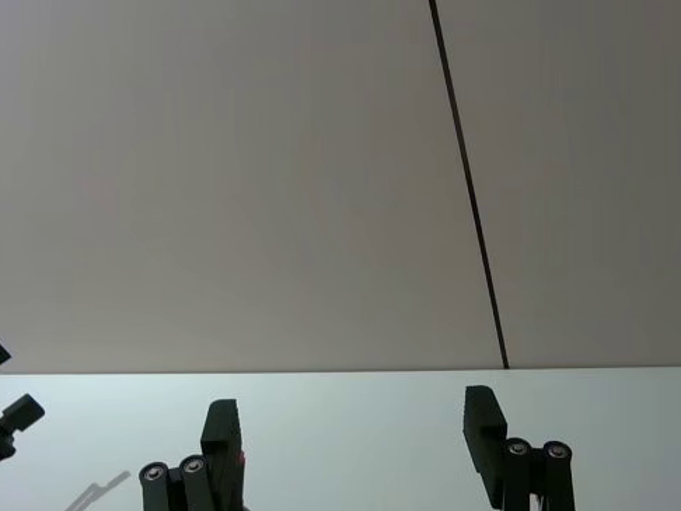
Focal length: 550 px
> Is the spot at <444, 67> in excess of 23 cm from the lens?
Yep.
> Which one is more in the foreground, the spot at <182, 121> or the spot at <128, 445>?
The spot at <182, 121>.
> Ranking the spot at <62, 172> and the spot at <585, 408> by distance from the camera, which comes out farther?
The spot at <62, 172>.
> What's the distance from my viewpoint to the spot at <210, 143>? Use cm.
47.0 cm.
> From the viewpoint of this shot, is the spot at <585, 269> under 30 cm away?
Nope.
